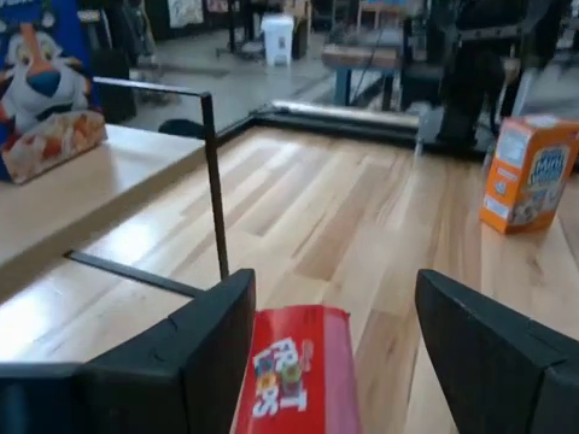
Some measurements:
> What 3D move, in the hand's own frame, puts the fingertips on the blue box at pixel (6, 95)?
15.4 centimeters left, 4.8 centimeters up and 9.9 centimeters forward
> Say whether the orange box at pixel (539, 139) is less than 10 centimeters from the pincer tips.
no
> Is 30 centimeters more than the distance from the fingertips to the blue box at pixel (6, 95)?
yes
